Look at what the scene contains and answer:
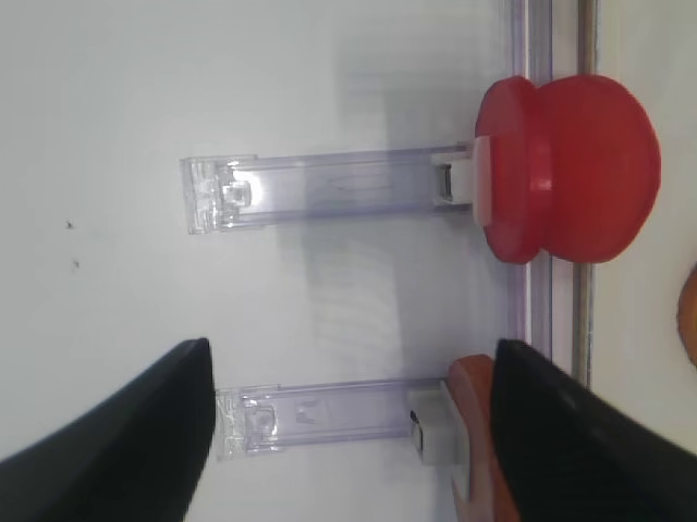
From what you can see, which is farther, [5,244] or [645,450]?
[5,244]

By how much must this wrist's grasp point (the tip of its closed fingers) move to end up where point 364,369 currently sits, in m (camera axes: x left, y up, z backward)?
(-0.007, -0.046, -0.175)

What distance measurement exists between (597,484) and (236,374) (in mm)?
243

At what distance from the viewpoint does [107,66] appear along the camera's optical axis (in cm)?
26.2

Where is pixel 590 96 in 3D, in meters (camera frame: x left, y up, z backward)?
(-0.096, 0.056, -0.214)

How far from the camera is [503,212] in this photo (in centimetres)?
22.2

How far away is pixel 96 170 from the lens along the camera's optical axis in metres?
0.271

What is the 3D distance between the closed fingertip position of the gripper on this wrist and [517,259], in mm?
125

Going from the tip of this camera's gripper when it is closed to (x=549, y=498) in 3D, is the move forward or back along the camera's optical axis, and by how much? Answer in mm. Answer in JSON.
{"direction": "back", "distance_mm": 30}

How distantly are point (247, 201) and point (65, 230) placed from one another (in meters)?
0.094

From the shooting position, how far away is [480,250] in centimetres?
28.8

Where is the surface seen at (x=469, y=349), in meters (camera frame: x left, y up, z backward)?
(-0.067, -0.063, -0.299)

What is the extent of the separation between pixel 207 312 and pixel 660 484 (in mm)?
249

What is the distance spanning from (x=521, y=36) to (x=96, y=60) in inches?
8.24

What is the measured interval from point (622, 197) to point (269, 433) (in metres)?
0.216

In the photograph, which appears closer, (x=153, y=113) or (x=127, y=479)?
(x=127, y=479)

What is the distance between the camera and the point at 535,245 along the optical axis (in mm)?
212

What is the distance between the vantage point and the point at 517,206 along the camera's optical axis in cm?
21.0

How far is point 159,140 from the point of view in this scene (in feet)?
0.884

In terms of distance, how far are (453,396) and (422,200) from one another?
101 mm

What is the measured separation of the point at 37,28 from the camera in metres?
0.258

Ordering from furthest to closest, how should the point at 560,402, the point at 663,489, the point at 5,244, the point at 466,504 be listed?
the point at 5,244 > the point at 466,504 > the point at 560,402 > the point at 663,489

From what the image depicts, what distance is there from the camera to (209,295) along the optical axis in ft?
0.934

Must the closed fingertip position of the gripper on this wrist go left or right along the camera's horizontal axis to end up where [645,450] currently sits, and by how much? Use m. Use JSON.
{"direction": "right", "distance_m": 0.040}

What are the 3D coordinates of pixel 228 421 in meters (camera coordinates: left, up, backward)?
(0.068, -0.102, -0.298)

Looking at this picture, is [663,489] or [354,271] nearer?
[663,489]

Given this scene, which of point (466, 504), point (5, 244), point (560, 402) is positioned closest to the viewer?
point (560, 402)
